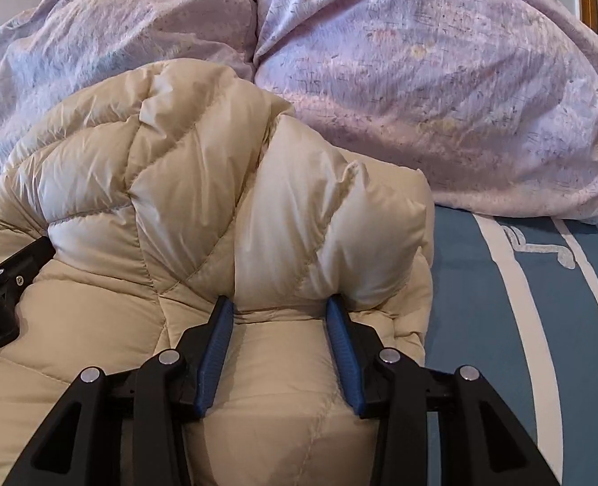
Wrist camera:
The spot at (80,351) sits 7.7 centimeters from the camera.
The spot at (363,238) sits 9.0 centimeters from the camera.
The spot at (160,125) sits 9.1 centimeters from the camera.
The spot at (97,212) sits 9.3 centimeters from the camera.
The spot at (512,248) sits 19.0 centimeters from the camera.
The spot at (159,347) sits 9.5 centimeters from the camera.
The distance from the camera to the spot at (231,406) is 7.0 centimeters.
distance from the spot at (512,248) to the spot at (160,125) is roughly 26.8 centimeters
